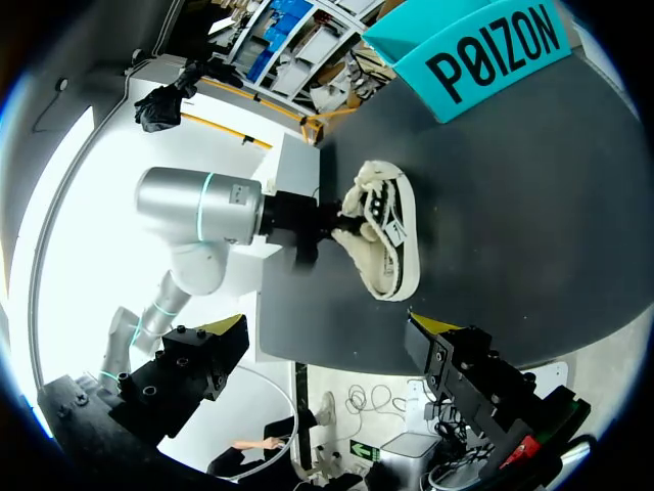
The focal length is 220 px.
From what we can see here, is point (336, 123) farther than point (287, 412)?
Yes

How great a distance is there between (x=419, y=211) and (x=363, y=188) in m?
0.102

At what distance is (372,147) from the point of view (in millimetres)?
472

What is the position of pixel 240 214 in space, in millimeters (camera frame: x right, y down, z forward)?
(-111, -36, 255)

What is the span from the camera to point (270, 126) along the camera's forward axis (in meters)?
2.067

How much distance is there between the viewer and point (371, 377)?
3.729ft

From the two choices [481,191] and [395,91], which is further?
[395,91]

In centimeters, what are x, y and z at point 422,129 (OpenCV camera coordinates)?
(18.6, -22.5, 35.7)

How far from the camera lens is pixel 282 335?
60.1 centimetres

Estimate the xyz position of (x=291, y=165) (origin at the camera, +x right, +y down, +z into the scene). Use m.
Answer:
(-0.106, -0.221, 0.583)

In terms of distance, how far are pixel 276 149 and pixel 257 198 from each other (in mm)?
479

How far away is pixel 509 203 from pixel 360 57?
5.743 ft

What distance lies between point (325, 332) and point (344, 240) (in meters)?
0.231

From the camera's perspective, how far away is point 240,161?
1.861 m

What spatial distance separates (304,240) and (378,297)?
136 millimetres

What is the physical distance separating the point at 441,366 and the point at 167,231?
31.9 cm

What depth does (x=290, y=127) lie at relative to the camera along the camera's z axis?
7.093 ft

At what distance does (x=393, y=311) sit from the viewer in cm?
32.9

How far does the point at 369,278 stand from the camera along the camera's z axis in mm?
329

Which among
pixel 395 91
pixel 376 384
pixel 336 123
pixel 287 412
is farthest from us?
pixel 336 123

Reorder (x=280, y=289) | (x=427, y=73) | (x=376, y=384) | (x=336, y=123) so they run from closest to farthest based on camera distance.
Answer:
(x=427, y=73), (x=280, y=289), (x=376, y=384), (x=336, y=123)

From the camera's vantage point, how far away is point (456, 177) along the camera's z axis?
287mm

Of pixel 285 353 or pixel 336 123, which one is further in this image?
pixel 336 123
